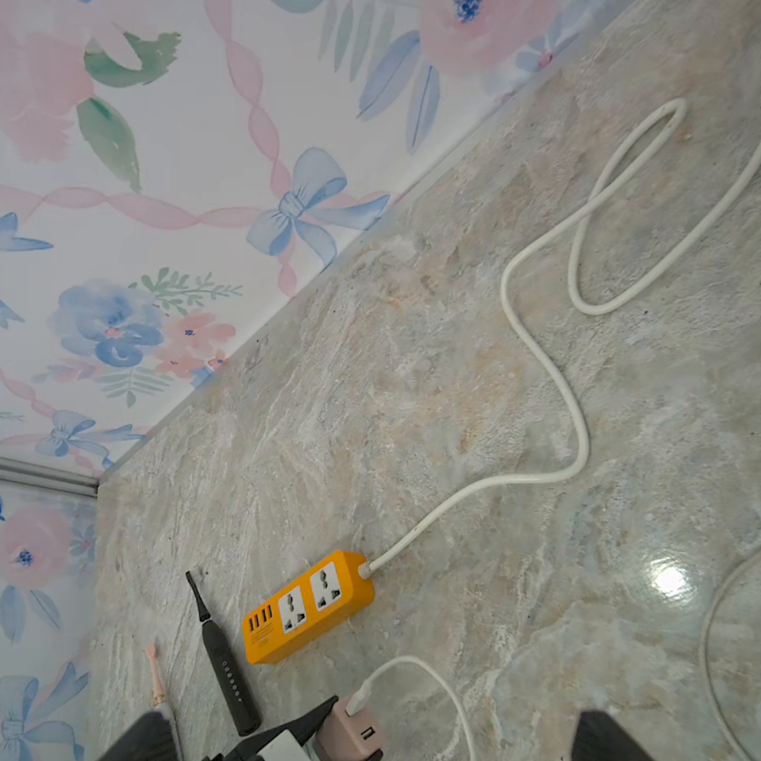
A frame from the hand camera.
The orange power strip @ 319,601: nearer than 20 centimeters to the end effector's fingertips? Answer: no
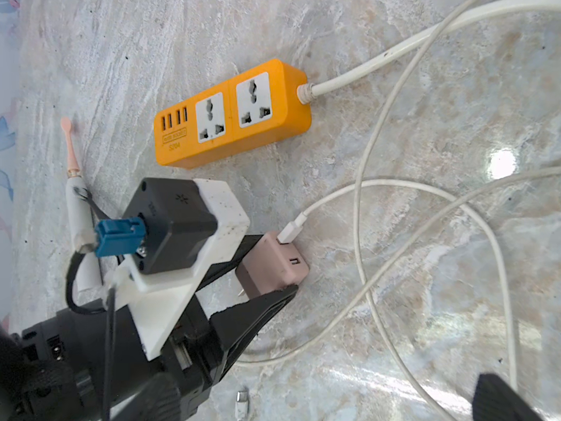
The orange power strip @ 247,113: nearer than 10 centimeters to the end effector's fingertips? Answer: no
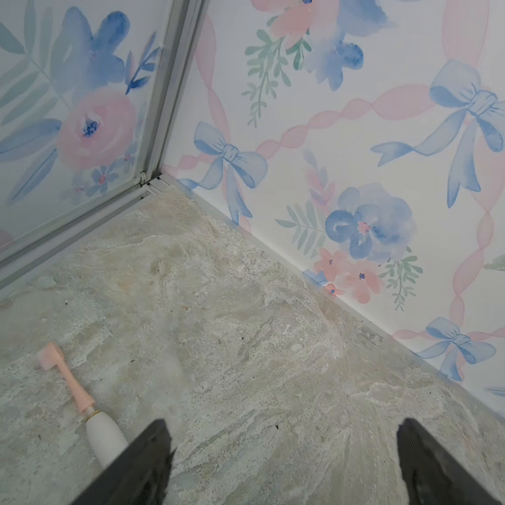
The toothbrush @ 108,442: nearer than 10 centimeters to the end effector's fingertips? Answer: no
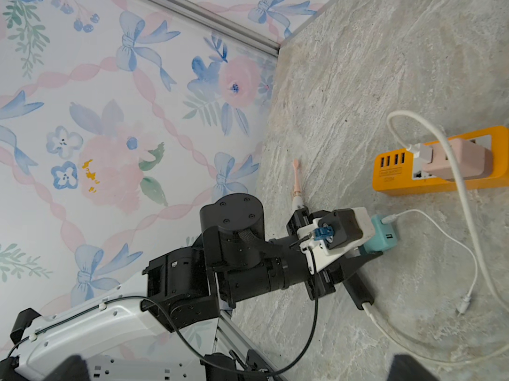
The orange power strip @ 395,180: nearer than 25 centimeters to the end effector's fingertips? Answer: no
